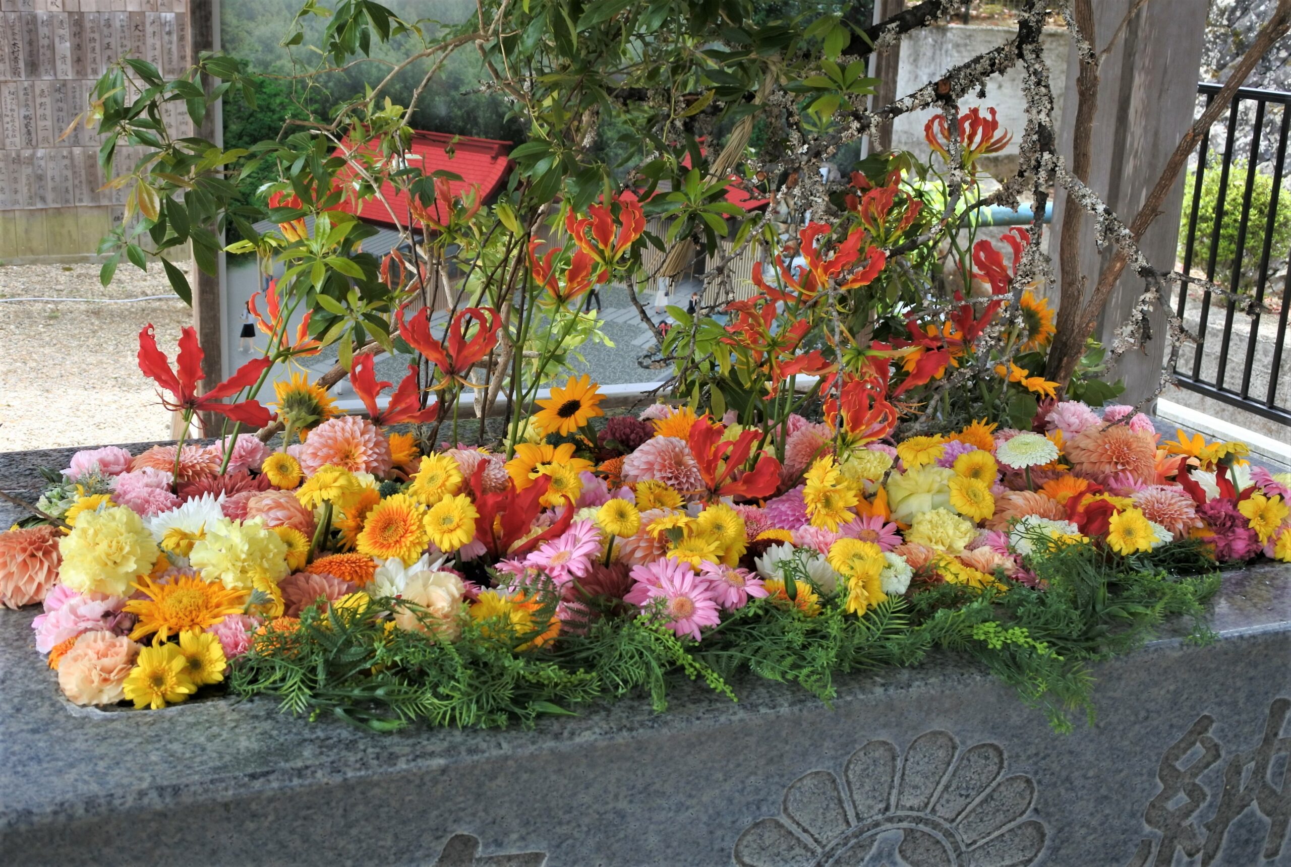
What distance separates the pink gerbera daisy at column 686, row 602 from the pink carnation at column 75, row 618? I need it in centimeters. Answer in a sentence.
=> The direct distance between the pink gerbera daisy at column 686, row 602 and the pink carnation at column 75, row 618 works out to 43.9 cm.
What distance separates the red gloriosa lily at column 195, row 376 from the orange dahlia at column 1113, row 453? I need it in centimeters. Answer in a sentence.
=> The direct distance between the red gloriosa lily at column 195, row 376 and the orange dahlia at column 1113, row 453 works out to 81.4 cm.
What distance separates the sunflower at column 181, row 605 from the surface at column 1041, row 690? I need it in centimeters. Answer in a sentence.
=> The direct distance between the sunflower at column 181, row 605 and the surface at column 1041, row 690 works out to 62.0 cm.
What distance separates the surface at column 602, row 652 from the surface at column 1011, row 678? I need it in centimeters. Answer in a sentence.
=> The direct distance between the surface at column 602, row 652 and the surface at column 1011, row 678 works out to 29.9 cm.
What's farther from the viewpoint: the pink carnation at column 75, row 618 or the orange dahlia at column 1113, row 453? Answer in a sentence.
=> From the camera's viewpoint, the farther of the pink carnation at column 75, row 618 and the orange dahlia at column 1113, row 453 is the orange dahlia.
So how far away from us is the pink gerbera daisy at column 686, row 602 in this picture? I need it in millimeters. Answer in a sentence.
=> The camera is separated from the pink gerbera daisy at column 686, row 602 by 1325 mm.
